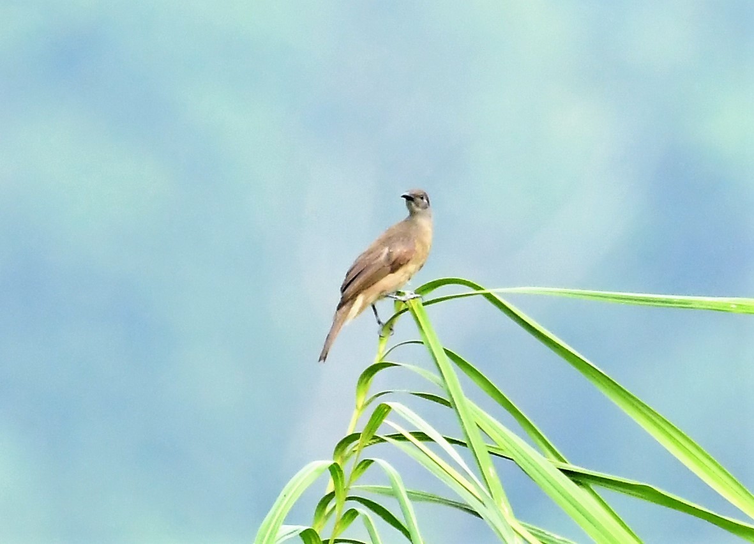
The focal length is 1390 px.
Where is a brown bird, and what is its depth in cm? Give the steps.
Location: (384, 264)
Edges: (320, 361), (428, 198)
Size in pixels = sqrt((428 - 320)^2 + (361 - 198)^2) = 196 px
Real size ≈ 24.0 cm
Depth = focal length * real size / size in pixels = 1390 * 24.0 / 196 = 170.2 cm
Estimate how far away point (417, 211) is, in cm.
181.1
